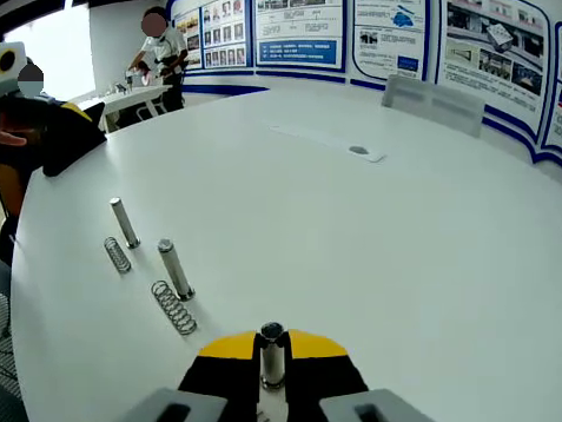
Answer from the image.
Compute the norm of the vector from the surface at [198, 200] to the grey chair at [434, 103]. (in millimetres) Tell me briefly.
Going straight from the surface at [198, 200] to the grey chair at [434, 103] covers 922 mm.
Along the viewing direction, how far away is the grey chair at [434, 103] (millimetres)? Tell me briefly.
In this image, the depth of the grey chair at [434, 103] is roughly 760 mm.
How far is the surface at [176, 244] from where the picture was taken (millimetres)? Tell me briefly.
Seen from the camera, the surface at [176, 244] lies at a depth of 238 mm.
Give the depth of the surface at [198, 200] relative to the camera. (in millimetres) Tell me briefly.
The surface at [198, 200] appears at a camera distance of 305 mm.
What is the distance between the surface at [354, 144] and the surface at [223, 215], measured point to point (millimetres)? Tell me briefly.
Measured in 3D, the distance from the surface at [354, 144] to the surface at [223, 215] is 324 mm.
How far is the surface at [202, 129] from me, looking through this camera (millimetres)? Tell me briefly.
Measured from the camera, the surface at [202, 129] is 570 mm away.
